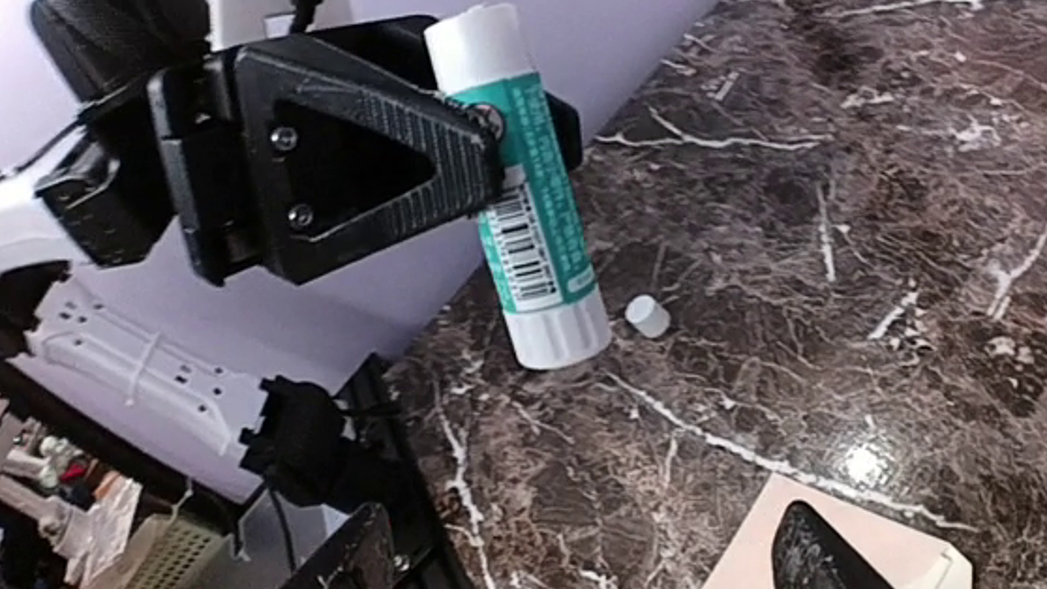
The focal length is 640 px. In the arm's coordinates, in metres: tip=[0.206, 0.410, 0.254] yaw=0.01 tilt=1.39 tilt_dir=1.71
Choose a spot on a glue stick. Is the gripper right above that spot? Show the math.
Glue stick: pixel (533, 256)
Where the gripper would land: below the image
Gap right in the image ≈ -0.004 m
Gap up in the image ≈ 0.060 m
Image right, in the arm's axes = (cos(yaw), sin(yaw)) = (cos(0.01), sin(0.01)) = (1.000, 0.010)
Image up, in the arm's axes = (-sin(yaw), cos(yaw)) = (-0.010, 1.000)
Move = gap right × image right + gap up × image up = -0.004 × (1.000, 0.010) + 0.060 × (-0.010, 1.000) = (-0.005, 0.060) m
Goal = tip + move = (0.206, 0.410) + (-0.005, 0.060) = (0.201, 0.470) m
Length of the move = √((-0.005)² + 0.060²) = 0.060 m
Lined up (within 0.02 m)? 0.060 ≥ 0.02, so no
